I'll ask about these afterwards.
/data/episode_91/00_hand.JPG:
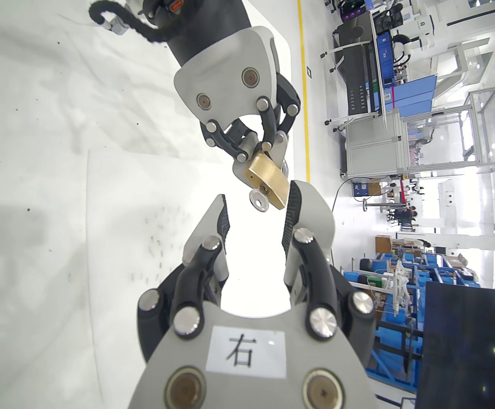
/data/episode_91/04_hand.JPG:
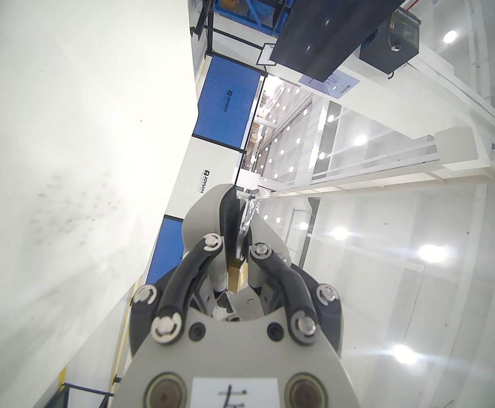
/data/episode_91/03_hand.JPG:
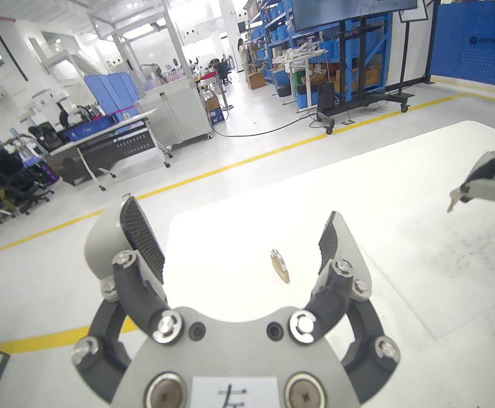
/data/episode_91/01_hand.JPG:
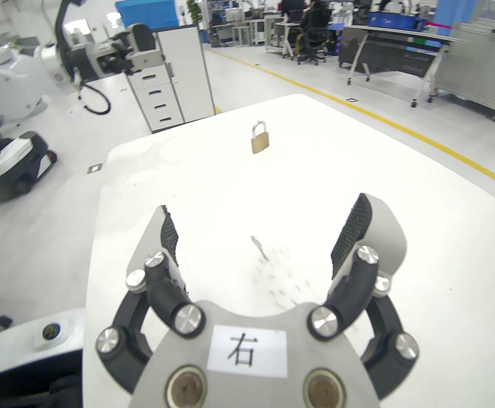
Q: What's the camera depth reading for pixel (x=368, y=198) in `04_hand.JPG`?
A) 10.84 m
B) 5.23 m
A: B
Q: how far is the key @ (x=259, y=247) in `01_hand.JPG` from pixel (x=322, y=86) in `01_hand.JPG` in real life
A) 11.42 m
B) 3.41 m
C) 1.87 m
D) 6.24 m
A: B
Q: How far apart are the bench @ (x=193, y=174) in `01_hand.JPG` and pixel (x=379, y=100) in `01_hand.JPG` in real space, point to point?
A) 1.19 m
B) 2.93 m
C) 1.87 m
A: B
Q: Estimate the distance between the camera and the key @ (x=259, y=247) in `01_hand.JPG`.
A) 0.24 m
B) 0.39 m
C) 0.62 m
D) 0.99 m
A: A
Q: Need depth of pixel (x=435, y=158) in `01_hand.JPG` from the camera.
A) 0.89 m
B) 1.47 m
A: B
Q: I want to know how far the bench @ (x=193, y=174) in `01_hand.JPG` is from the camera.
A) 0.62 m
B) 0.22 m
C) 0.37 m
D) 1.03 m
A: C
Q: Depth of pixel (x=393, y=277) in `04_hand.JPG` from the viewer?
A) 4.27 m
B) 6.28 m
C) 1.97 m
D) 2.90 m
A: A
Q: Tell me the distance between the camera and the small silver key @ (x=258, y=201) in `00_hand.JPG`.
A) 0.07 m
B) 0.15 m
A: B
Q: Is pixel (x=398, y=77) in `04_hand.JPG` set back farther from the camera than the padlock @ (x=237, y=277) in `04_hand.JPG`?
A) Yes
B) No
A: A
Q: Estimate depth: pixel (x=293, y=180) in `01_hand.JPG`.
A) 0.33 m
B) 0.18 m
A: A
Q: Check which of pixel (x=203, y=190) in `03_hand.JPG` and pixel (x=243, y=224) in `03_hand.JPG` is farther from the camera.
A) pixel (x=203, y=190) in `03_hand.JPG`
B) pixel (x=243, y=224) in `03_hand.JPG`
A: A
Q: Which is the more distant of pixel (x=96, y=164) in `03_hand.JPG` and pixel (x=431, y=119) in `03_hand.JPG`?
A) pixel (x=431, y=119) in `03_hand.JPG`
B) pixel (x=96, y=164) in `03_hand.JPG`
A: B
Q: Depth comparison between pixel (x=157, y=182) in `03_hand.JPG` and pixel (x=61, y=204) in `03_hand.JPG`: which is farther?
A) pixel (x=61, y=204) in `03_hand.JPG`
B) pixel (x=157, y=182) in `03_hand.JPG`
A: A
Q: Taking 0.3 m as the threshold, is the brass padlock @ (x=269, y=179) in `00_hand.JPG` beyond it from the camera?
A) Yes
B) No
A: B
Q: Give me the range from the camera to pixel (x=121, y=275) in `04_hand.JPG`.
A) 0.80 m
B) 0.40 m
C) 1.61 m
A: B
